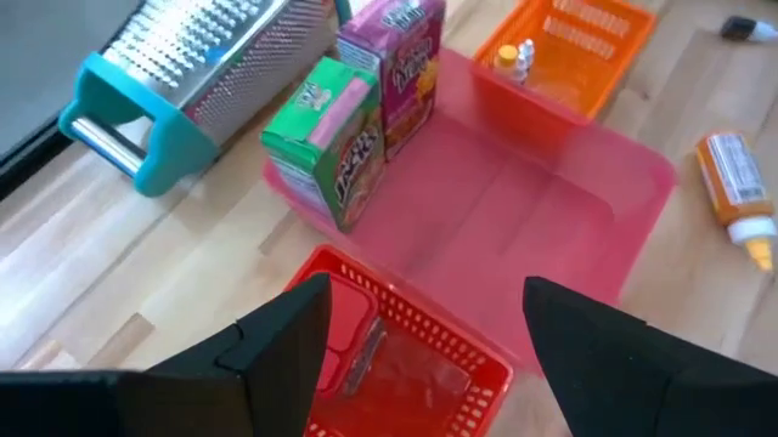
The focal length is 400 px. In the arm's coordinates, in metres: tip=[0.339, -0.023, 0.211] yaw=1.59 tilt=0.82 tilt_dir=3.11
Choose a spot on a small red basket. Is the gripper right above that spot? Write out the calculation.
Small red basket: at (401, 363)
Where the gripper would land: (393, 372)
Offset right in the image ≈ 0.005 m
Offset up in the image ≈ 0.006 m
Image right, in the arm's axes = (cos(yaw), sin(yaw)) = (cos(1.59), sin(1.59)) = (-0.019, 1.000)
Image up, in the arm's axes = (-sin(yaw), cos(yaw)) = (-1.000, -0.019)
Move = offset right × image right + offset up × image up = 0.005 × (-0.019, 1.000) + 0.006 × (-1.000, -0.019) = (-0.006, 0.005) m
New position = tip + move = (0.339, -0.023) + (-0.006, 0.005) = (0.333, -0.018) m
Length of the move = √((-0.006)² + 0.005²) = 0.008 m
Lined up (within 0.02 m)? 0.008 < 0.02, so yes
